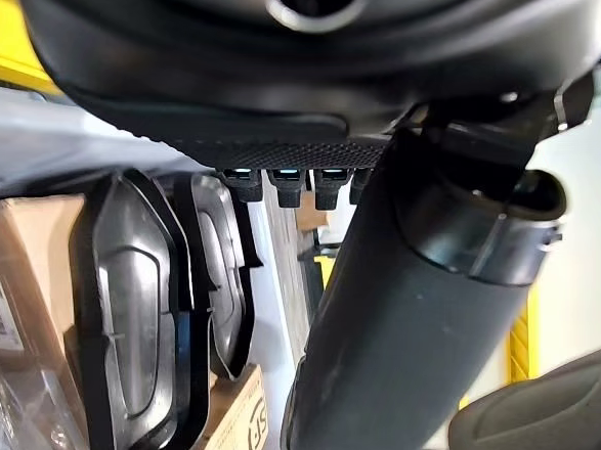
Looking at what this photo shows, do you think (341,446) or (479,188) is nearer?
(479,188)

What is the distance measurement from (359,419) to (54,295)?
10.86 inches

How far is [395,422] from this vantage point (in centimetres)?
6.8

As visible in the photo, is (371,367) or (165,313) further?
(165,313)

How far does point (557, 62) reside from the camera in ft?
0.140

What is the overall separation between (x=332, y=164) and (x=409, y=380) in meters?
0.061

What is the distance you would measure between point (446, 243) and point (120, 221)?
282 millimetres

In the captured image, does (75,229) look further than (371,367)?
Yes

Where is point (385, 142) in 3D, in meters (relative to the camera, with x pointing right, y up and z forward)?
(0.021, 0.020, 0.076)

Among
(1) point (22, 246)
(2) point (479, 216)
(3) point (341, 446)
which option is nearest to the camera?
(2) point (479, 216)

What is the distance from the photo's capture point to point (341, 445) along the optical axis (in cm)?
7.7

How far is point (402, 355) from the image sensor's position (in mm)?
59

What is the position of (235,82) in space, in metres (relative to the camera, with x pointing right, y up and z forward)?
(-0.010, 0.022, 0.049)

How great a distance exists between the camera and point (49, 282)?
25.0 cm

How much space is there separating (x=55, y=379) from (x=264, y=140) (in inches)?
12.34

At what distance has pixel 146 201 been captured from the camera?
288 millimetres

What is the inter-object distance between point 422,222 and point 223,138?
0.041 m

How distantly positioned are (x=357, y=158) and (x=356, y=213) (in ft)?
0.102

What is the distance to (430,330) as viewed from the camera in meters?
0.056

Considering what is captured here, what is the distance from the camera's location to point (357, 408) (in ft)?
0.228

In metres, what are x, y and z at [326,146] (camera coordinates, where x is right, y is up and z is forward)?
(0.006, 0.019, 0.076)

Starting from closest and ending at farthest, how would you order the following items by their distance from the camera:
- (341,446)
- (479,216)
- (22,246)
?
(479,216) → (341,446) → (22,246)

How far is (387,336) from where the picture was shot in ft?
0.192
